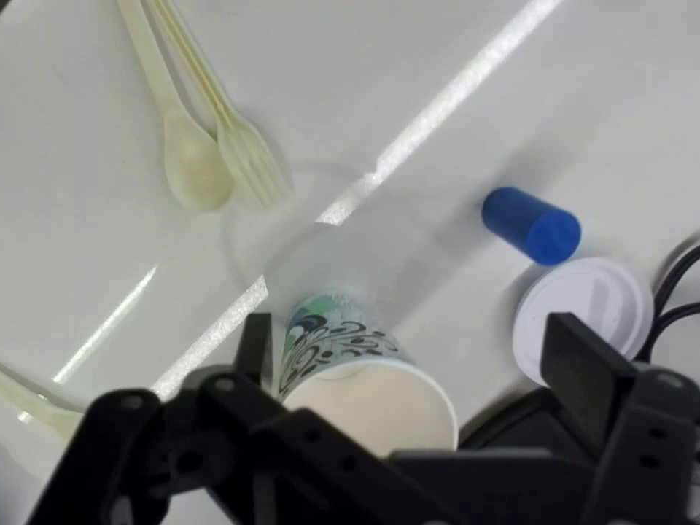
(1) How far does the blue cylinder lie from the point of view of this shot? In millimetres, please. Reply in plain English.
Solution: The blue cylinder is at a depth of 275 mm.
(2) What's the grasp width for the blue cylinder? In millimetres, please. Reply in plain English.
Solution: The true width of the blue cylinder is 29 mm.
